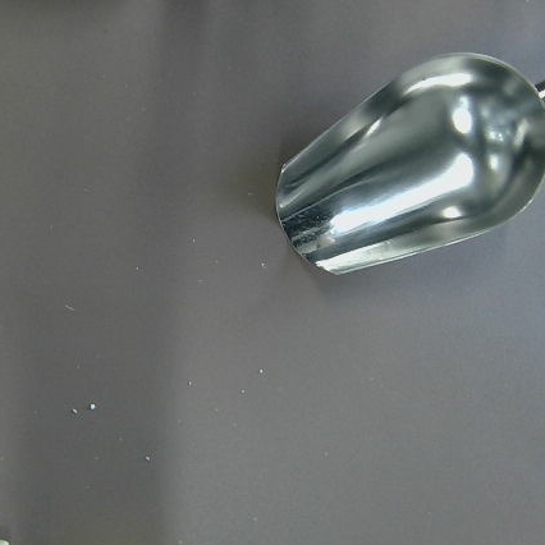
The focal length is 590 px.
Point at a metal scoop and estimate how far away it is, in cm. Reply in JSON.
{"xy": [440, 156], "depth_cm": 31.7}
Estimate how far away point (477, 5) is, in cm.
35.2
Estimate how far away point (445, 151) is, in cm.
31.6
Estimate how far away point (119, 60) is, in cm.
35.5
